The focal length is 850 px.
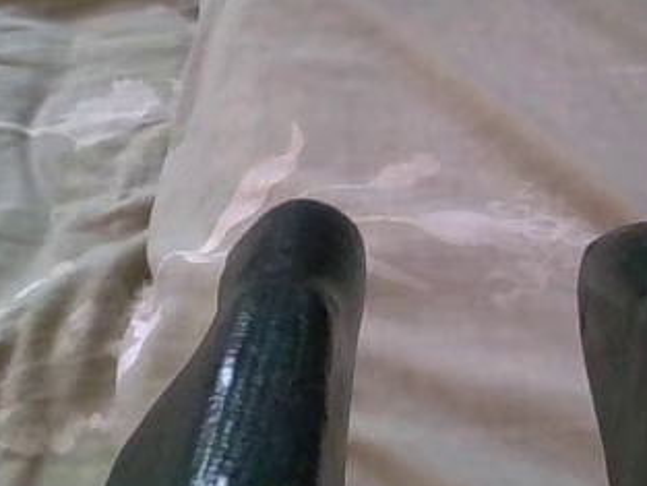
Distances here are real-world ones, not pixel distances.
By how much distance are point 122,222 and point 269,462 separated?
415 mm

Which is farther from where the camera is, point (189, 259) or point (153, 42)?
point (153, 42)

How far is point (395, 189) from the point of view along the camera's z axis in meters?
0.322

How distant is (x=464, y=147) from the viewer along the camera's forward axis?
33.3cm

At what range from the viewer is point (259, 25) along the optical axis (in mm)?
415

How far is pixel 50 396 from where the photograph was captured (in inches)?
15.40

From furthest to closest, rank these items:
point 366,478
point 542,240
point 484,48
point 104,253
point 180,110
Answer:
1. point 180,110
2. point 104,253
3. point 484,48
4. point 542,240
5. point 366,478

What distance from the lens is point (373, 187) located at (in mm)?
325

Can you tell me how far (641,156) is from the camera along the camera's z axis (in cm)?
31.6

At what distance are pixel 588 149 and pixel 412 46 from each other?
0.103 meters

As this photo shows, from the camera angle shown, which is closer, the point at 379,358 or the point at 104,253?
the point at 379,358

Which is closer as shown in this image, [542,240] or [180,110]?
[542,240]

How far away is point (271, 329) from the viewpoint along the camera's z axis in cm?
7.1

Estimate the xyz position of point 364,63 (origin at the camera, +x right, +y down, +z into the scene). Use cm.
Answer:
(2.0, -8.3, 37.9)

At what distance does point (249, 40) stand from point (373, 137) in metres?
0.103

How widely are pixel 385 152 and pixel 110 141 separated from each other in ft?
0.749

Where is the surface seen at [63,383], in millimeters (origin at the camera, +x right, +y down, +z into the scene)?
(-118, 64, 394)

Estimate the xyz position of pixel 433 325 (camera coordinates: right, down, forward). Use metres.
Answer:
(0.037, 0.028, 0.276)

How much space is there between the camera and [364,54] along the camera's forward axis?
0.384 meters

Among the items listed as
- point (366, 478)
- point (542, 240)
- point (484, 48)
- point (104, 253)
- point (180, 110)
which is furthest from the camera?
point (180, 110)

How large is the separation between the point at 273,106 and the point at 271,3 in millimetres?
78

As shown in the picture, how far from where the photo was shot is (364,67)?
1.241ft

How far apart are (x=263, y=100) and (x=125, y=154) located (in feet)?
0.495
